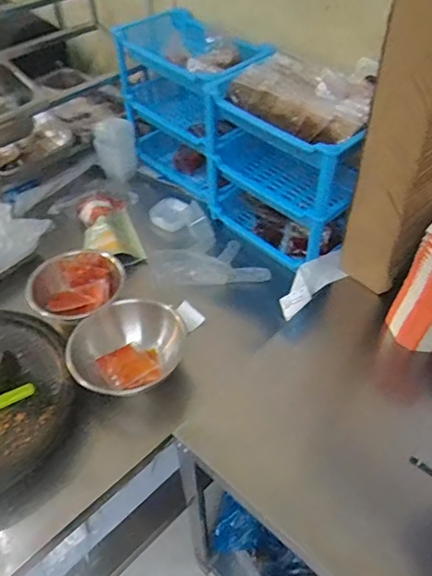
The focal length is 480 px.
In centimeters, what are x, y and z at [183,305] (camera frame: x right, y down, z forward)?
(-5.9, 3.4, 91.6)

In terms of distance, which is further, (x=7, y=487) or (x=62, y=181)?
(x=62, y=181)

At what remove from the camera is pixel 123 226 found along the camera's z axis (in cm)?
108.4

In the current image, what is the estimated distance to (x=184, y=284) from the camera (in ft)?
3.199

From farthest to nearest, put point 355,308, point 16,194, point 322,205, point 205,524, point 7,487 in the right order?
1. point 16,194
2. point 205,524
3. point 355,308
4. point 322,205
5. point 7,487

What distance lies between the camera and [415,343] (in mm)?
798

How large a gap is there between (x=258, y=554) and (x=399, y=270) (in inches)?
27.10

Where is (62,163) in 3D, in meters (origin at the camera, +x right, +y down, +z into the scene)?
(-0.365, -0.299, 1.201)

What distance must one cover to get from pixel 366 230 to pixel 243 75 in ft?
1.243

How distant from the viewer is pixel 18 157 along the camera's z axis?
1140mm

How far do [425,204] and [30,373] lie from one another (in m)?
0.703

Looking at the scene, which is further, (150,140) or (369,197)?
(150,140)

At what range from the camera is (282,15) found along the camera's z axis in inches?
42.39

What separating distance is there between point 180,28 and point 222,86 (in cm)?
28.8

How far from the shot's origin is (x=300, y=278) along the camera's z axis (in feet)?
2.975

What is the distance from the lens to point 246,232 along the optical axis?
1052 mm

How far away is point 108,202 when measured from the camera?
109.3 cm

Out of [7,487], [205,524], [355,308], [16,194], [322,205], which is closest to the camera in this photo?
[7,487]

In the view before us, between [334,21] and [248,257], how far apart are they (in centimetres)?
50.5

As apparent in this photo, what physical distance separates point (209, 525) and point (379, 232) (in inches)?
28.79

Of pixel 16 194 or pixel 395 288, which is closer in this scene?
pixel 395 288

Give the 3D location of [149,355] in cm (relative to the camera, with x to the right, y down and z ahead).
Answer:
(-11.9, 12.3, 88.2)

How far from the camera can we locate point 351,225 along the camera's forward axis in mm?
857
